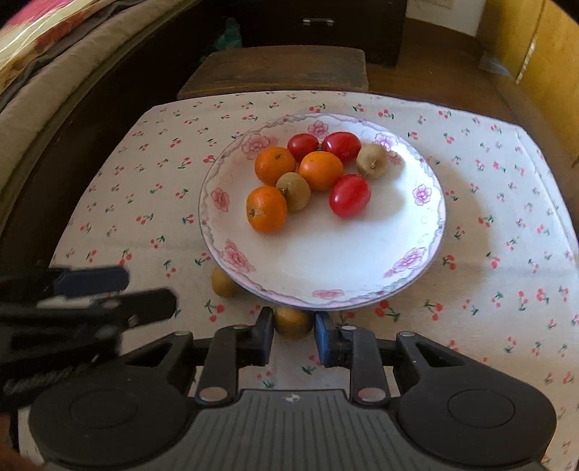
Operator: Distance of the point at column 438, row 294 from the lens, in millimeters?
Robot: 179 millimeters
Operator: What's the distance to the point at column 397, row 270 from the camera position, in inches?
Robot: 6.6 inches
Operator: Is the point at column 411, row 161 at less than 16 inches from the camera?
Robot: Yes
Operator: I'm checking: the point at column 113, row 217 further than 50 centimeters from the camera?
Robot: No
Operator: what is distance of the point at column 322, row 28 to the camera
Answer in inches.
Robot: 25.3 inches
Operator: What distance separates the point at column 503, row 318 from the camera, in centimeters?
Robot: 16.3 centimeters
